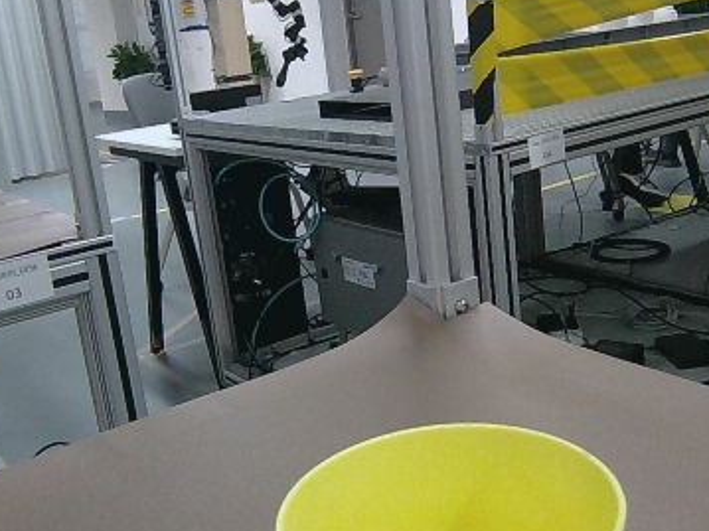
1. I'd like to know which is nearer the camera: the point at <194, 502> or the point at <508, 486>.
The point at <508, 486>
2. Find the distance between the point at <26, 500> and the camera. (Unit: meters)
0.434m
3. I want the one farther from the camera, the point at <478, 411> or the point at <510, 36>.
The point at <510, 36>
4. how far between the point at <194, 502> and the point at <510, 36>
(Unit: meters)
1.145m
5. Of the point at <60, 261> and the point at <581, 456>, which one is farther from the camera?
The point at <60, 261>
6. What's the spatial distance between the point at <26, 500> and the point at <581, 456> (meters)?
0.303m
